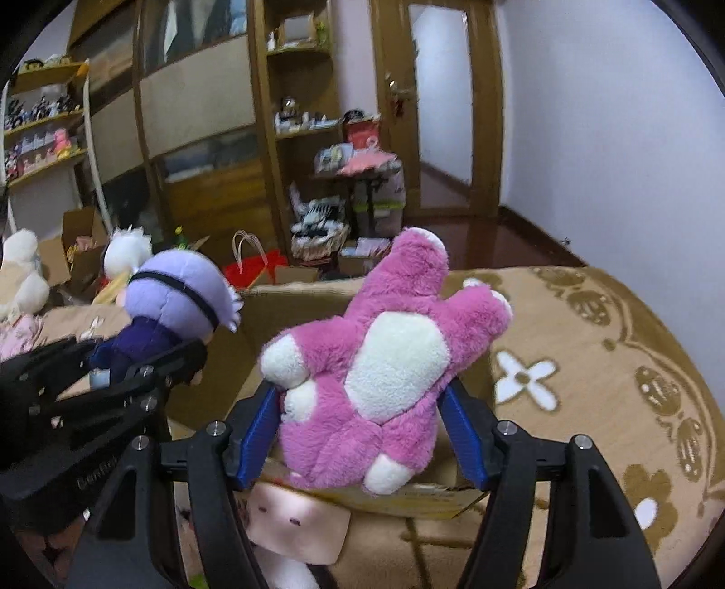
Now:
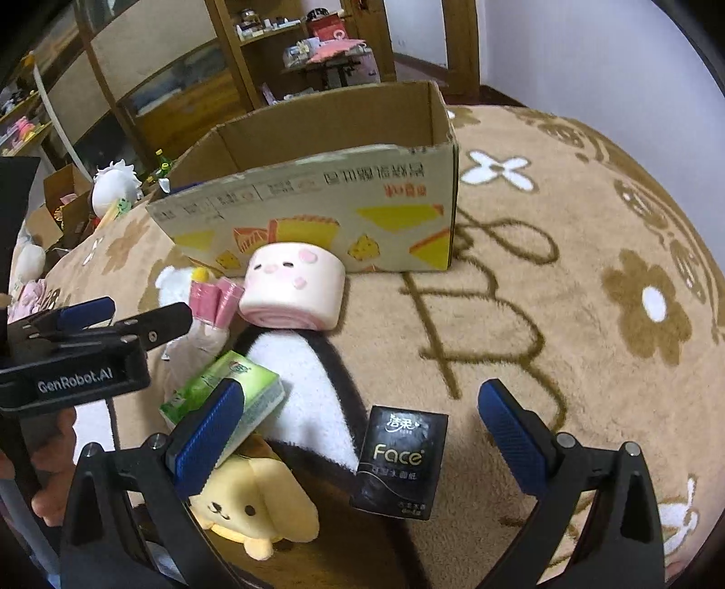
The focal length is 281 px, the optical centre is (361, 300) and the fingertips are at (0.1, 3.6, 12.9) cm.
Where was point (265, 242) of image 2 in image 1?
[271, 479]
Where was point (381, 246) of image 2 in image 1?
[389, 509]
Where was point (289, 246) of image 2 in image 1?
[297, 500]
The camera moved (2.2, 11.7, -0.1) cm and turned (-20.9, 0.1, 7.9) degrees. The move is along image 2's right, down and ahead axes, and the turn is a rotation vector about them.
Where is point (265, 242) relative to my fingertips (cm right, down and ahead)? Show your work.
Match in image 1: (271, 479)
Lens distortion: too large to triangulate
Depth: about 20.7 cm
Right of the camera: about -7.5 cm
Down from the camera: about -4.6 cm
Offset = (right, down, depth) - fingertips = (-7.5, -4.6, 20.7) - (0.1, 3.6, 12.9) = (-7.6, -8.2, 7.8) cm
If I closed now, would that point be between the fingertips? no
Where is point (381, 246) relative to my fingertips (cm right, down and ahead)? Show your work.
Match in image 1: (389, 509)
Lens distortion: too large to triangulate
Depth: about 19.9 cm
Right of the camera = (x - centre x) * depth / focal length = (381 - 361) * 19.9 / 281 = 1.4 cm
Down from the camera = (y - centre y) * depth / focal length = (246 - 300) * 19.9 / 281 = -3.8 cm
Offset = (right, down, depth) - fingertips = (1.4, -3.8, 19.9) - (0.1, 3.6, 12.9) = (1.3, -7.4, 7.0) cm
If I closed now, would that point be between the fingertips? no
